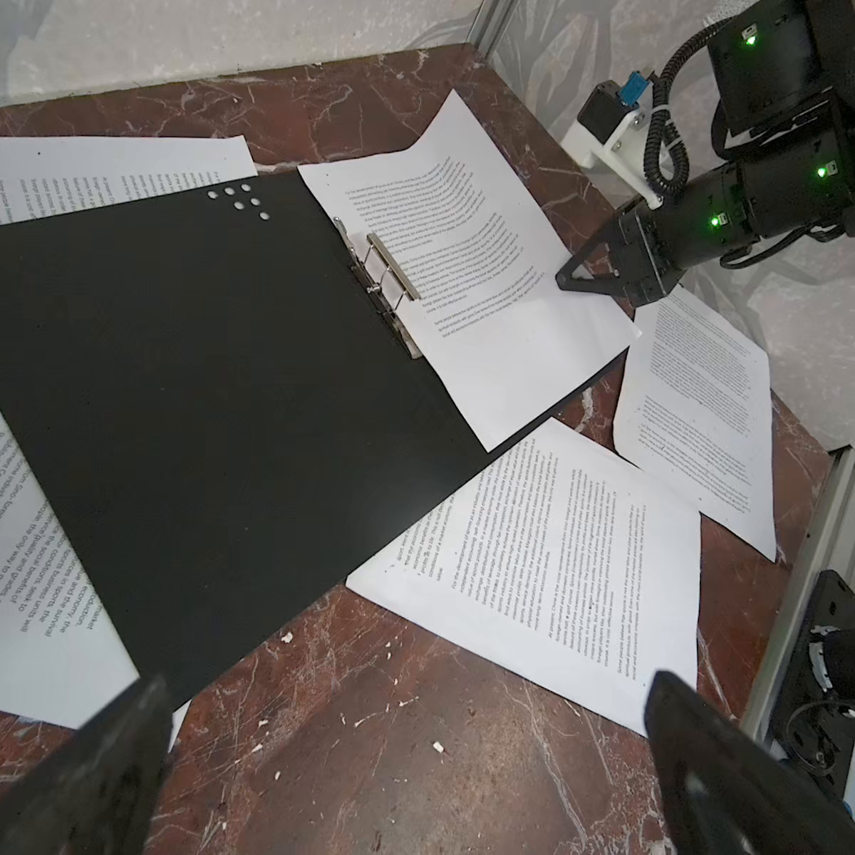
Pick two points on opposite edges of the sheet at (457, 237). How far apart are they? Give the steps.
Actual span ≈ 29.7 cm
Opposite edges: (400, 151), (564, 396)
Apparent span = √((564 - 400)² + (396 - 151)²) = 295 px
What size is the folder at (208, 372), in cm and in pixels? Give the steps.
Actual span ≈ 30.7 cm
Opposite edges: (80, 212), (361, 563)
Apparent span = √((361 - 80)² + (563 - 212)²) = 450 px
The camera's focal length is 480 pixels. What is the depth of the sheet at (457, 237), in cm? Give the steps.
Depth = focal length × actual span / apparent span = 480 × 29.7 / 295 = 48.3 cm
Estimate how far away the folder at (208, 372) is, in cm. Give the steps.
Depth = focal length × actual span / apparent span = 480 × 30.7 / 450 = 32.7 cm
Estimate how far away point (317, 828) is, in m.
0.257
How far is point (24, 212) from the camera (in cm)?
32.8
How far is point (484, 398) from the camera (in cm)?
42.0
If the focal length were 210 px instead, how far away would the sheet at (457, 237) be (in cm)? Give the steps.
Depth = focal length × actual span / apparent span = 210 × 29.7 / 295 = 21.1 cm
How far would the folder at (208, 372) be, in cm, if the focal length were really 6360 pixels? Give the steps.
Depth = focal length × actual span / apparent span = 6360 × 30.7 / 450 = 433.9 cm
